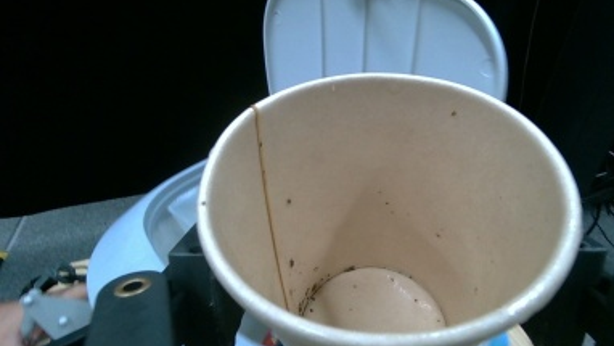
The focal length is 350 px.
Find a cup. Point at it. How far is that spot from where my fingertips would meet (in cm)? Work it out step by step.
Where the fingertips would meet: pixel (367, 203), depth ~ 11.2 cm
Cup: pixel (389, 213), depth ~ 11.8 cm
Ahead = object depth - fingertip depth = 11.8 - 11.2 = 0.6 cm
Right of the fingertips ~ 0.8 cm
Down from the fingertips ~ 0.4 cm
Total distance = sqrt(ahead**2 + right**2 + down**2) = sqrt(0.6**2 + 0.8**2 + 0.4**2) = 1.1 cm
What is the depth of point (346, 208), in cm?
11.7
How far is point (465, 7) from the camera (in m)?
0.155
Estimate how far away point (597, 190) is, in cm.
148.7
